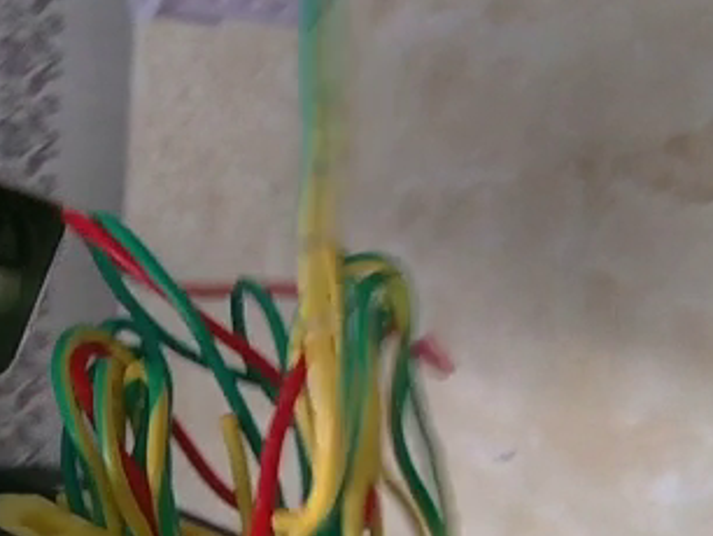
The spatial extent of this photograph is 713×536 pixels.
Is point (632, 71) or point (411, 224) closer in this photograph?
point (632, 71)

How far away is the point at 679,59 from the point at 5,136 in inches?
22.18

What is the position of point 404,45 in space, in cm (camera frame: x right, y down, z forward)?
(2.0, -9.0, 38.4)

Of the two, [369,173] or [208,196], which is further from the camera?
[208,196]

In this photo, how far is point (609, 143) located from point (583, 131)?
0.012 metres

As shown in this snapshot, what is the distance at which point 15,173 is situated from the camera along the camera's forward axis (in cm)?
70.7

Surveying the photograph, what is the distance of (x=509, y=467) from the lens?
31.2cm

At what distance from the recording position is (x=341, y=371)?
146mm

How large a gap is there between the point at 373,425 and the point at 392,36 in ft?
0.889

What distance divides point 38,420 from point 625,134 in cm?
57.4

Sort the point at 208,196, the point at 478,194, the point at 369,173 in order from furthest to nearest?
the point at 208,196 → the point at 369,173 → the point at 478,194

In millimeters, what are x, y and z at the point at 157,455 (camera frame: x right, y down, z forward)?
(-36, 34, 167)

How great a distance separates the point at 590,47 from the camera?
0.959ft

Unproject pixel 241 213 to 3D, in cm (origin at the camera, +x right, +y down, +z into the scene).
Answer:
(-6.2, -2.9, 51.0)

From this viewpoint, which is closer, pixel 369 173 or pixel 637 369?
pixel 637 369

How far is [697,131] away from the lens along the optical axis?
0.837 ft

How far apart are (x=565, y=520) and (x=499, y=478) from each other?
0.110 feet

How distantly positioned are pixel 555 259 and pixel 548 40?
73mm

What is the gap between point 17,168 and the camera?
0.708m

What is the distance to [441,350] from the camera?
0.349 metres

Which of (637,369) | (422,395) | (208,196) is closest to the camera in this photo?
(637,369)

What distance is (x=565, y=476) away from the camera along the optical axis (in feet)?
0.947

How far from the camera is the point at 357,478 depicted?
0.146 metres
